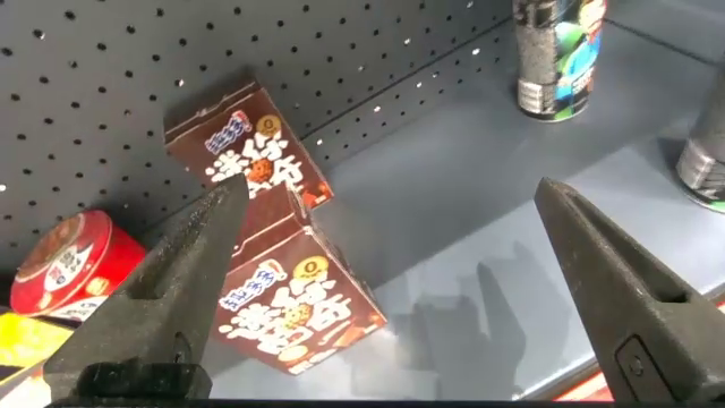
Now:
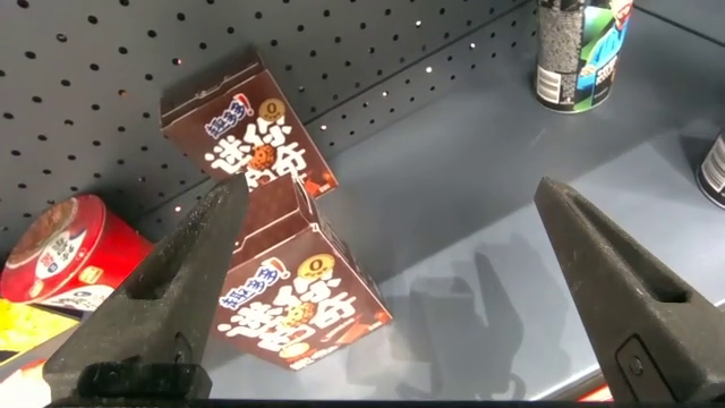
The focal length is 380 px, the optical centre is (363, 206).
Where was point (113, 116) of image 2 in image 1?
[119, 135]
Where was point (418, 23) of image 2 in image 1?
[407, 41]
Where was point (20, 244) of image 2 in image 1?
[29, 259]
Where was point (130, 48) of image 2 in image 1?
[136, 71]
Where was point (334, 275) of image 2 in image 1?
[329, 277]
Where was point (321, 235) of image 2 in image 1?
[313, 238]
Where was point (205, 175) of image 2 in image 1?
[205, 189]
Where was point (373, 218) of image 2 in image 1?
[367, 226]
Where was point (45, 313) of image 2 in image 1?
[52, 327]
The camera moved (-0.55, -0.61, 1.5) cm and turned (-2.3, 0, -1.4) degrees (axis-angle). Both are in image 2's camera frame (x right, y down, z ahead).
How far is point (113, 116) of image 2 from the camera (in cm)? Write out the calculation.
Match in image 1: (119, 135)
Lens distortion: small
Without the rotation = (119, 135) rotated by (2.3, 0, 1.4) degrees = (119, 113)
Shift in x = 119 - 113 = 6 px, too small to triangulate
Estimated depth ≈ 30.1 cm
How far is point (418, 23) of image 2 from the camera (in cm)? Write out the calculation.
Match in image 1: (407, 41)
Lens distortion: small
Without the rotation = (407, 41) rotated by (2.3, 0, 1.4) degrees = (412, 24)
Shift in x = 412 - 418 = -6 px, too small to triangulate
Estimated depth ≈ 35.1 cm
